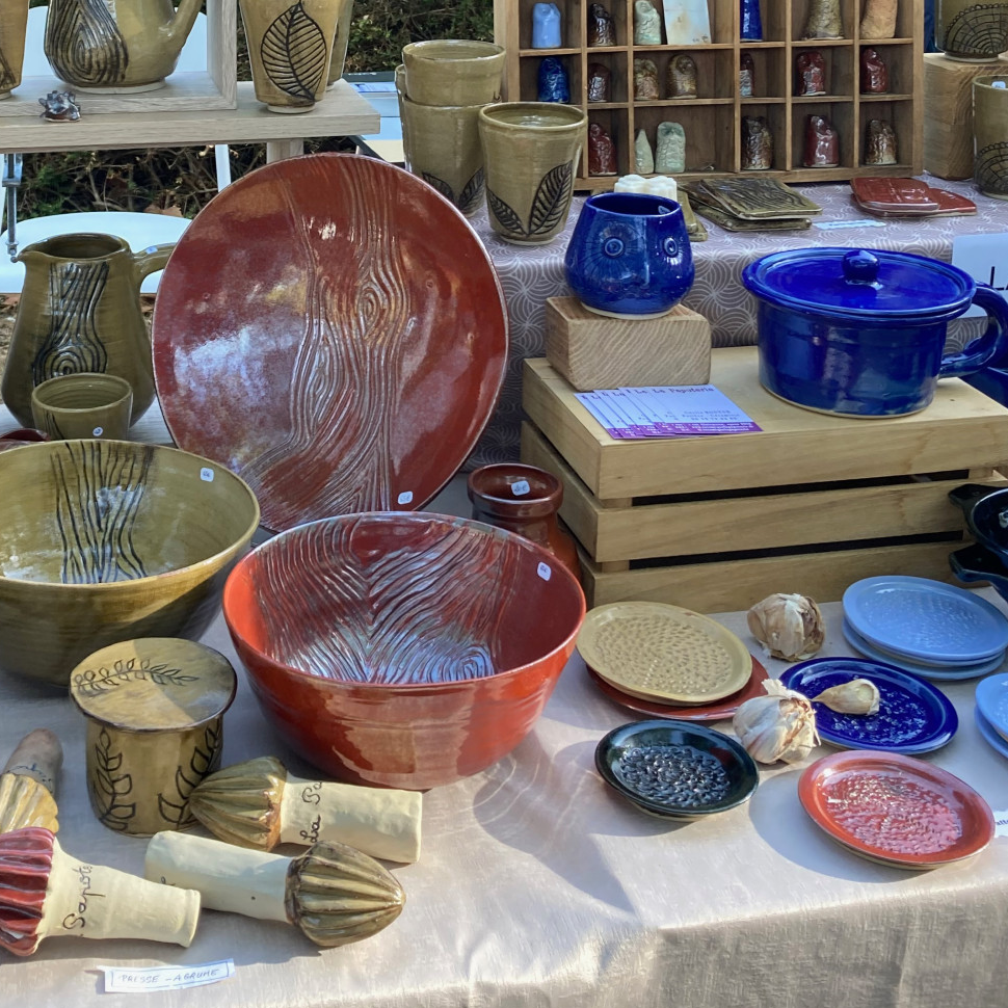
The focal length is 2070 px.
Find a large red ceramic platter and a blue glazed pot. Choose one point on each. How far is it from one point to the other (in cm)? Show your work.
Large red ceramic platter: at (329, 336), depth ≈ 155.8 cm
Blue glazed pot: at (866, 327), depth ≈ 144.8 cm
Difference in the image plane ≈ 37.4 cm
Depth difference = 155.8 - 144.8 = 11.0 cm
Total distance = sqrt(difference in the image plane^2 + depth difference^2) = sqrt(37.4^2 + 11.0^2) = 39.0 cm
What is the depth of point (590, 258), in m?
1.535
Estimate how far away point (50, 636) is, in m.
1.272
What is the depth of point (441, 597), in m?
1.356
